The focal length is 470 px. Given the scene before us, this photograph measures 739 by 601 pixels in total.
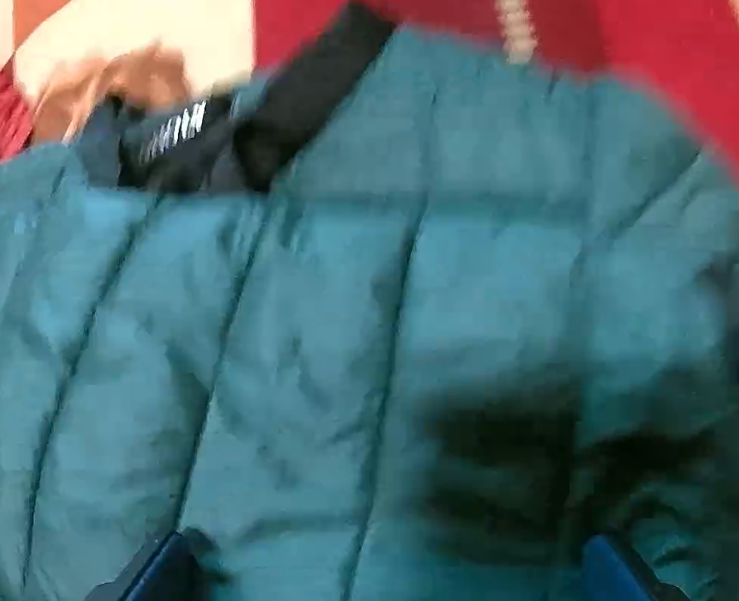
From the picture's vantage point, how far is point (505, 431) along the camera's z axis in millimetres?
116

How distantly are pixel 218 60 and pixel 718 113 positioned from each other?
263 mm

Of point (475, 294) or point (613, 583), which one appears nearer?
point (613, 583)

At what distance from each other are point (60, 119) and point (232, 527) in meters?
0.325

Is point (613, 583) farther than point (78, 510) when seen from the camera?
No

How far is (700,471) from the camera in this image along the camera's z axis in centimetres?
9.9

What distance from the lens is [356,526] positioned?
10.8 centimetres

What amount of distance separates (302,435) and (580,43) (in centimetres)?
21.7

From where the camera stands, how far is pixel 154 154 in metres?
0.185

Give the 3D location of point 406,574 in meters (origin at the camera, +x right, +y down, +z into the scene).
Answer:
(0.009, 0.066, 0.100)

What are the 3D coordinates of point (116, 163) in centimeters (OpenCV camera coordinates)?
(-11.5, -6.9, 18.9)

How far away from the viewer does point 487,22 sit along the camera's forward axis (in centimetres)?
20.1

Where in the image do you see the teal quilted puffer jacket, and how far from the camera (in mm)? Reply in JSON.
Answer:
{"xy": [300, 319], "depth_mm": 139}

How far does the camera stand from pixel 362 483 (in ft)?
0.373

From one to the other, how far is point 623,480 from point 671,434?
1.9cm

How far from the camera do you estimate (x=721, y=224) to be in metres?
0.128

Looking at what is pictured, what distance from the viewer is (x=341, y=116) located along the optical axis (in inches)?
6.73

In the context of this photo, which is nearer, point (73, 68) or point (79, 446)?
point (79, 446)
